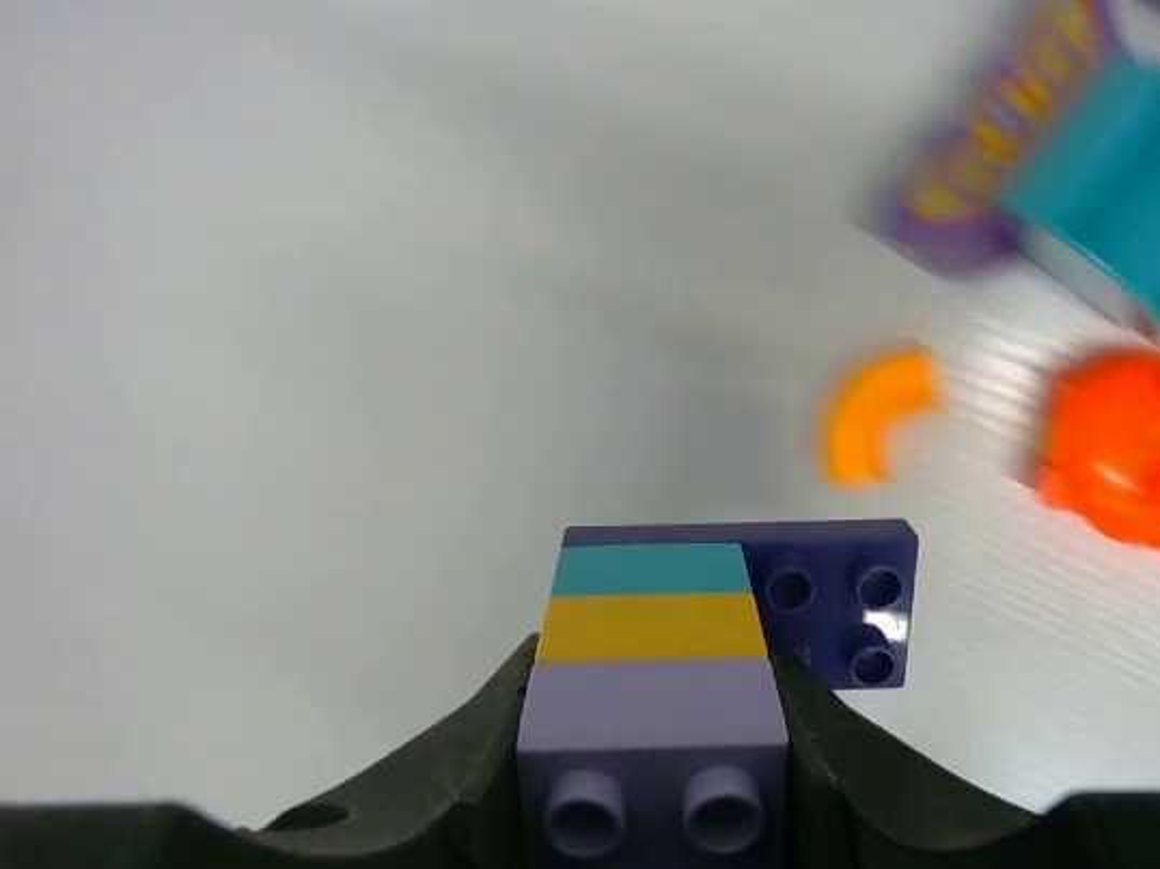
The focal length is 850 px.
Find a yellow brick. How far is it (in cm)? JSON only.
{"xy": [658, 626], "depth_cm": 12.0}
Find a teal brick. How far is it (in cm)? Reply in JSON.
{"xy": [667, 570], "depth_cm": 13.6}
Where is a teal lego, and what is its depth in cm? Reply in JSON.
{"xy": [1152, 184], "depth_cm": 15.0}
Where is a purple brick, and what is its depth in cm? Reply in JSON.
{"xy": [652, 764], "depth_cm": 9.6}
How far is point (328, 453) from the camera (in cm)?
27.4
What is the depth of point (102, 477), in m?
0.30
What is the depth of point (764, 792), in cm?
9.8
